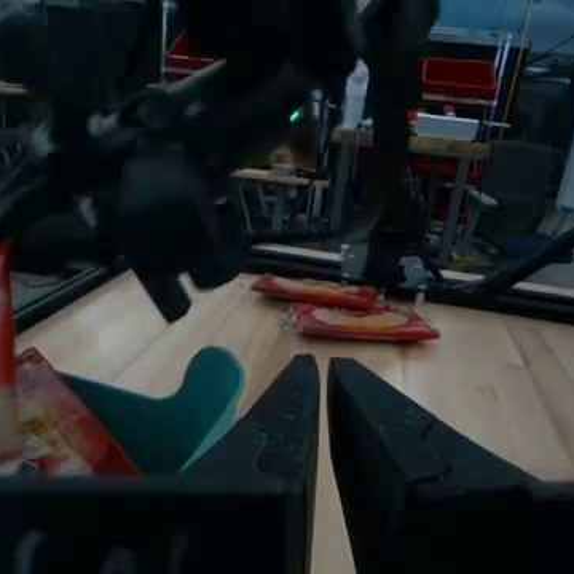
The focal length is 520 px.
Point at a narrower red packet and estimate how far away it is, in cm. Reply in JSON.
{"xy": [297, 289], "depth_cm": 67.2}
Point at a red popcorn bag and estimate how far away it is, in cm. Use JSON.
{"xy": [74, 448], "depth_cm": 26.6}
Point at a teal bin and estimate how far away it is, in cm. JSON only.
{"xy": [166, 429], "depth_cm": 31.5}
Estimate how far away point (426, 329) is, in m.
0.60
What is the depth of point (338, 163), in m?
2.75
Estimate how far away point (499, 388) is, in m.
0.53
